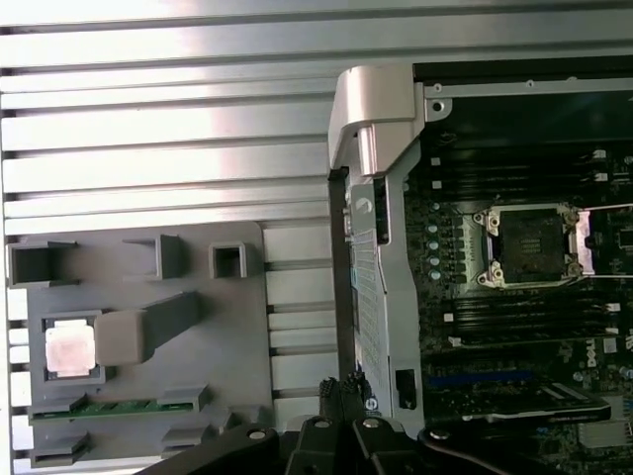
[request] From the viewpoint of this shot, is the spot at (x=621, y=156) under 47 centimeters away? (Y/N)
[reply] Y
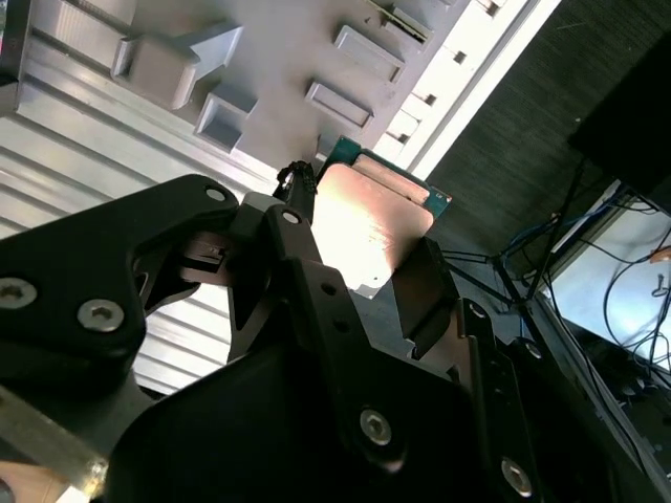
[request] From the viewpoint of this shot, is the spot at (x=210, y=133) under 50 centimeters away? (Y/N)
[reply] Y
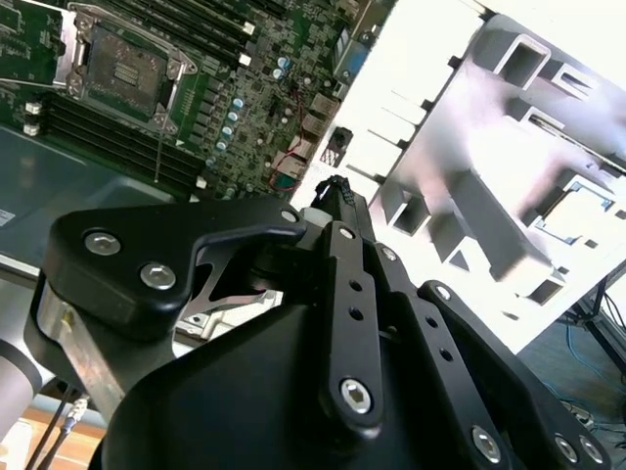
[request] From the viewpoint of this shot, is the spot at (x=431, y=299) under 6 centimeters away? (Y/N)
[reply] N
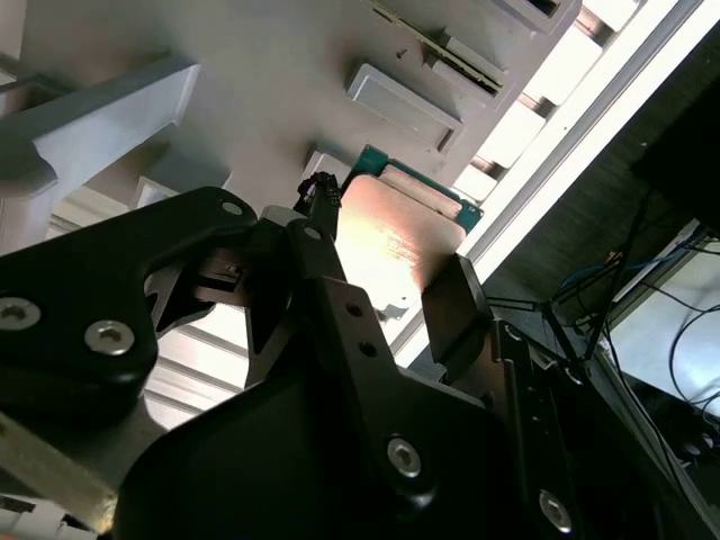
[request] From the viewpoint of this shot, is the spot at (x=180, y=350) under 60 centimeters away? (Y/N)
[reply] Y
